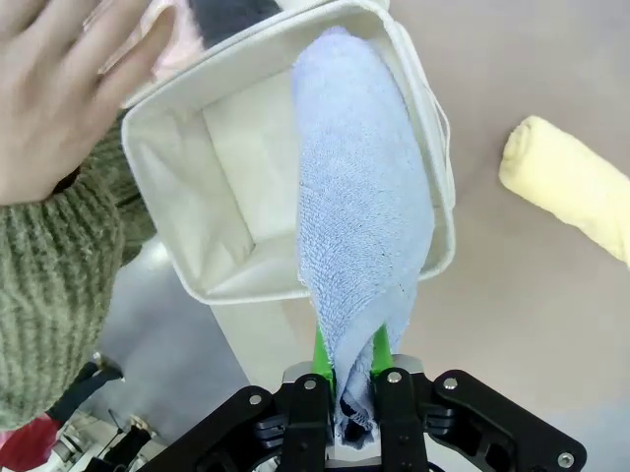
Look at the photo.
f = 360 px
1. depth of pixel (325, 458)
about 7.7 cm
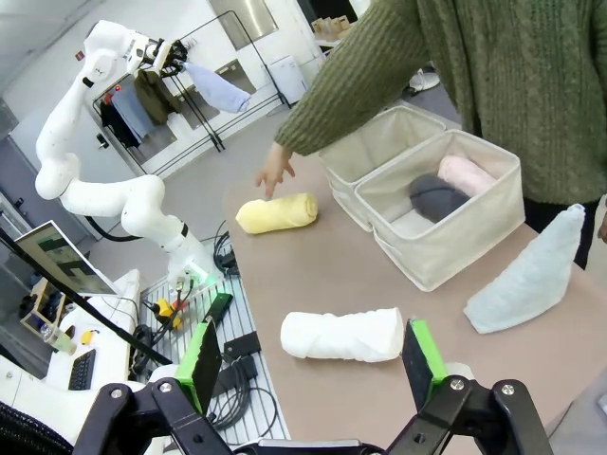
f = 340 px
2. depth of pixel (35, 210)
about 330.5 cm
